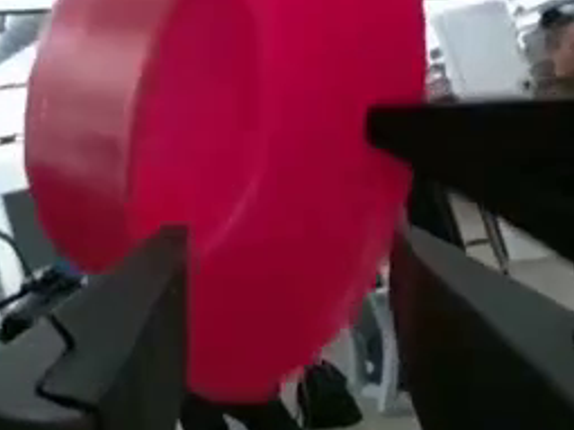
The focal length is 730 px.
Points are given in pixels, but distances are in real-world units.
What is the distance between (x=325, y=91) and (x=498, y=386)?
14.6 centimetres

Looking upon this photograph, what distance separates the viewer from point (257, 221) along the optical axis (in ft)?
0.691

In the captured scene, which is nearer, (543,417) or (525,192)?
(543,417)

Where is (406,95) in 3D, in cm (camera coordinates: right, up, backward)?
(3.5, 3.6, -21.7)

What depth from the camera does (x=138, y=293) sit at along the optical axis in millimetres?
80

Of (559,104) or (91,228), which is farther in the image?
(559,104)

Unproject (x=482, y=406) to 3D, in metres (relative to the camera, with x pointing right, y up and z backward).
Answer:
(0.021, -0.020, -0.082)

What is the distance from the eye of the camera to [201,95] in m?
0.192

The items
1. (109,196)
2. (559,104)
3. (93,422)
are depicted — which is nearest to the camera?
(93,422)

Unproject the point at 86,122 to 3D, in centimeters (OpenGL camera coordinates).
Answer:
(-3.8, 1.7, -13.5)

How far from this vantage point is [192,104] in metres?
0.190

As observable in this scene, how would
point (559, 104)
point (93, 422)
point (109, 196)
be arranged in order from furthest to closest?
point (559, 104) > point (109, 196) > point (93, 422)

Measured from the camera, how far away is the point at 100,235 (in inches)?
5.54

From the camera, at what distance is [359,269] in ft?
0.703

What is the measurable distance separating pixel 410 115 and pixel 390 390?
296.7cm

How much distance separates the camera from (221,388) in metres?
0.171

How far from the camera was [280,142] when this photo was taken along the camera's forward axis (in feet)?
0.704

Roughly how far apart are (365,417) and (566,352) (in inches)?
154.97

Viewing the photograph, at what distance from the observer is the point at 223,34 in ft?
0.625

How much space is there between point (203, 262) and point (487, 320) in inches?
4.88

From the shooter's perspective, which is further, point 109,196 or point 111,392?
point 109,196

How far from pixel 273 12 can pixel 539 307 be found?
0.137m
